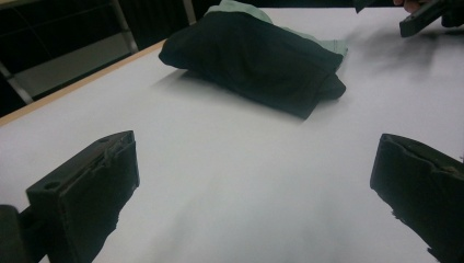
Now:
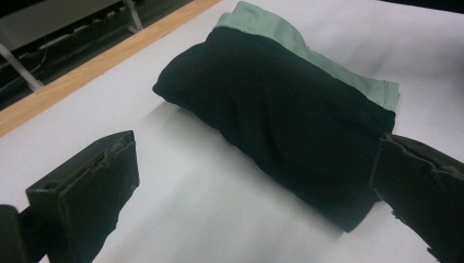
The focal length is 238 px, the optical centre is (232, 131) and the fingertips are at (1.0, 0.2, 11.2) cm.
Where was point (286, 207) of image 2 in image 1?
[261, 113]
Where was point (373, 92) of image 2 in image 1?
[325, 45]
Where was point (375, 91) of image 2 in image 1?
[327, 45]
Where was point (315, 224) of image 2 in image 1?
[283, 119]
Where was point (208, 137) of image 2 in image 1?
[204, 88]
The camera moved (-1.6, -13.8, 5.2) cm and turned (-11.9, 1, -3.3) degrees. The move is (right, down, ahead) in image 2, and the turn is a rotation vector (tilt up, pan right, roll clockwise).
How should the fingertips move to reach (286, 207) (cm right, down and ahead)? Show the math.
In image 1: (261, 113)
Lens distortion: small
With the camera's turn undone = (261, 113) rotated by (11.9, -1, 3.3) degrees = (260, 64)
Parallax in y = 64 − 207 = -143 px
Pixels from centre = 64 − 131 = -67 px
Depth = (focal length × move down − pixels from centre × move ahead) ÷ parallax = (238 × (-13.8) − (-67) × 5.2) ÷ (-143) = (-3284.4 − (-348.4)) ÷ (-143) = -2936 ÷ (-143) = 20.5 cm
Right of the camera = (x − centre x) × depth ÷ focal length = (286 − 232) × 20.5 ÷ 238 = 4.7 cm
Down from the camera = (y − centre y) × depth ÷ focal length = (207 − 131) × 20.5 ÷ 238 = 6.5 cm
From the fingertips = (right, down, depth) − fingertips = (4.7, 6.5, 20.5) − (1.0, 0.2, 11.2) = (3.7, 6.3, 9.3) cm
Would closing now pinch that exact spot? no
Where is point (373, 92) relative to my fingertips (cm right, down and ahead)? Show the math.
In image 1: (325, 45)
Lens distortion: small
With the camera's turn undone = (325, 45) rotated by (11.9, -1, 3.3) degrees = (336, -9)
Parallax in y = -9 − 92 = -101 px
Pixels from centre = -9 − 131 = -140 px
Depth = (focal length × move down − pixels from centre × move ahead) ÷ parallax = (238 × (-13.8) − (-140) × 5.2) ÷ (-101) = (-3284.4 − (-728)) ÷ (-101) = -2556.4 ÷ (-101) = 25.3 cm
Right of the camera ≈ 15.2 cm
Down from the camera ≈ -4.2 cm
From the fingertips = (right, down, depth) − fingertips = (15.2, -4.2, 25.3) − (1.0, 0.2, 11.2) = (14.2, -4.4, 14.1) cm
Would closing now pinch that exact spot? no
